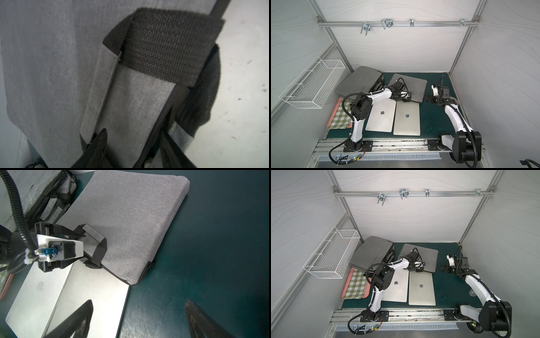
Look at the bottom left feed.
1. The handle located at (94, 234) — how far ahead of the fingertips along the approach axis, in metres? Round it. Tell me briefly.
0.20 m more.
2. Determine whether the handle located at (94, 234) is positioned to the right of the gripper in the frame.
no
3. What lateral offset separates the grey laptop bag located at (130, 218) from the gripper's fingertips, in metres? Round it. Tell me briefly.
Roughly 0.02 m to the left.
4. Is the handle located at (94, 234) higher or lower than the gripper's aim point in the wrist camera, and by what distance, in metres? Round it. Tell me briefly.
0.01 m up in the tool frame.
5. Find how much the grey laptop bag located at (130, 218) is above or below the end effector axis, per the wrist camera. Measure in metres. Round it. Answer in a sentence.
Nudge it 0.05 m up.
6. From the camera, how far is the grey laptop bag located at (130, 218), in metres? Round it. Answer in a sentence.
It's roughly 0.26 m from the lens.
